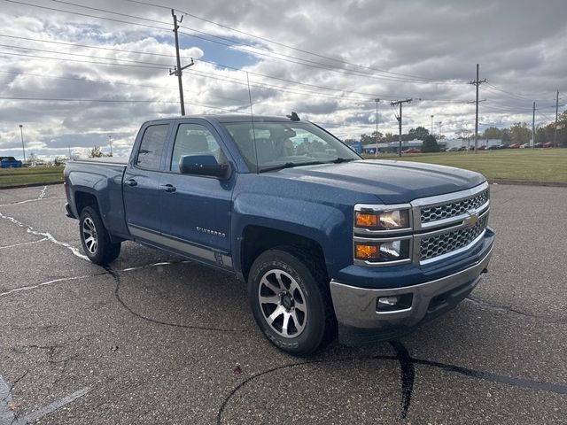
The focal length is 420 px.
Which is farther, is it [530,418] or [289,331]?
[289,331]

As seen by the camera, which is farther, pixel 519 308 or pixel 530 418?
pixel 519 308

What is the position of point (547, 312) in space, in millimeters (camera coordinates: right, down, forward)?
(2416, 914, 3869)

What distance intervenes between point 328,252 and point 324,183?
1.63 feet

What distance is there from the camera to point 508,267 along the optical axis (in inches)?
205

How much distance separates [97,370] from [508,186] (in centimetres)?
1431

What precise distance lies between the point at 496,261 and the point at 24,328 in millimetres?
5373

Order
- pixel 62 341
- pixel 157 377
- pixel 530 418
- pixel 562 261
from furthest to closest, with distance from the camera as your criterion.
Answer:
pixel 562 261, pixel 62 341, pixel 157 377, pixel 530 418

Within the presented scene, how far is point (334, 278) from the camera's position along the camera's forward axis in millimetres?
2822

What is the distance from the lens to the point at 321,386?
9.35ft

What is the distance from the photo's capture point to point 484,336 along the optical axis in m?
3.46

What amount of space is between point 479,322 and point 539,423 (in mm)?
1334

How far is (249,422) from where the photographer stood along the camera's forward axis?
2.50 m

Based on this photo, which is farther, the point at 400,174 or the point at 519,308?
the point at 519,308

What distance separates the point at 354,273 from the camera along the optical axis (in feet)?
8.90

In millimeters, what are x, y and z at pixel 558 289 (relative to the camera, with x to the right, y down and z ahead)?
(2882, 803, 4422)

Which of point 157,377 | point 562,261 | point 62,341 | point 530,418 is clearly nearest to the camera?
point 530,418

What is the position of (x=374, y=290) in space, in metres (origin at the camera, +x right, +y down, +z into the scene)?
(0.57, 0.49, 2.66)

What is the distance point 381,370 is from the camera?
3033 mm

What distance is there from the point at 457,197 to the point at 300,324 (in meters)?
1.47

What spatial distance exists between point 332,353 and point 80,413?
1.78m

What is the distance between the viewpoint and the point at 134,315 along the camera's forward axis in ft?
13.4

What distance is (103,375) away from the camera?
304 cm
